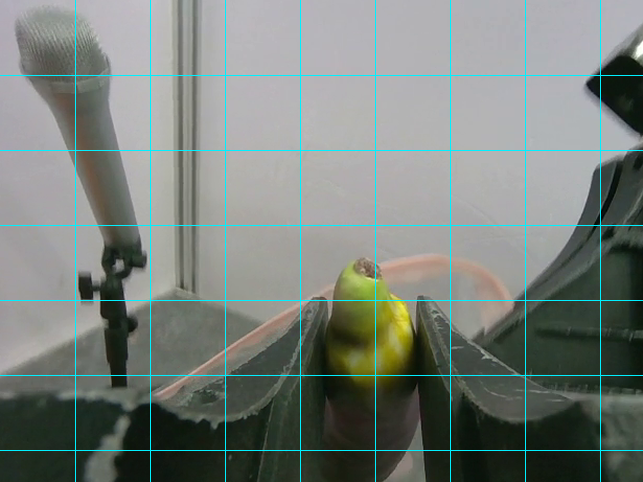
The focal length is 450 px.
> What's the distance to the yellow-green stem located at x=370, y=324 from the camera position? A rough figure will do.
About 11 centimetres.
